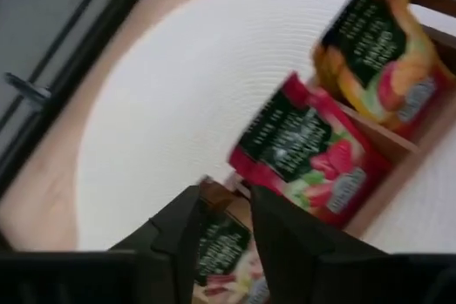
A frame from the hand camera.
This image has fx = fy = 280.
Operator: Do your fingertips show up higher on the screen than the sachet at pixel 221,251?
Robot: Yes.
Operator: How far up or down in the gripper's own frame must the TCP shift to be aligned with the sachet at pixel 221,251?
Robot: The up/down move of the end effector in its own frame that lines it up with the sachet at pixel 221,251 is 2.0 inches down.
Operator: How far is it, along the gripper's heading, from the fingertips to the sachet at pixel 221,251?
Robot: For the fingertips to be even with the sachet at pixel 221,251, the arm must advance 1.2 inches.
